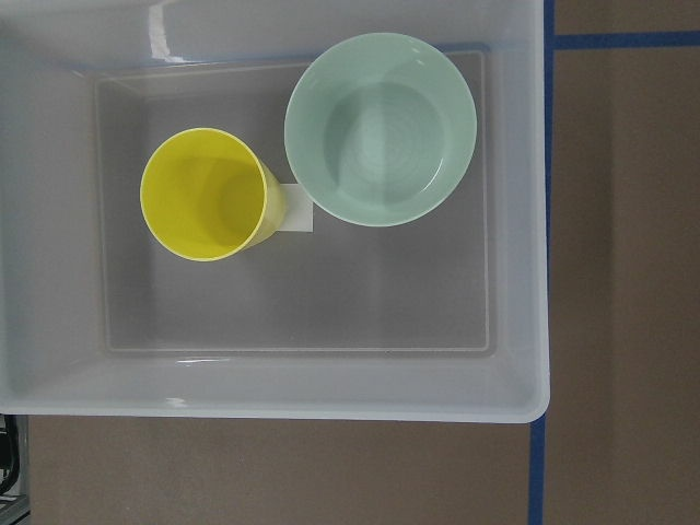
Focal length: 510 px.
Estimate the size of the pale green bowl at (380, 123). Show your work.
Real size ≈ 12.0 cm
Edges: (311, 197), (449, 60)
Apparent size = √((449 - 311)² + (197 - 60)²) = 194 px
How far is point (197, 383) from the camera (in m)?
0.34
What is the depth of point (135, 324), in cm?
38.9
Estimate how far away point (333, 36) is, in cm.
33.3
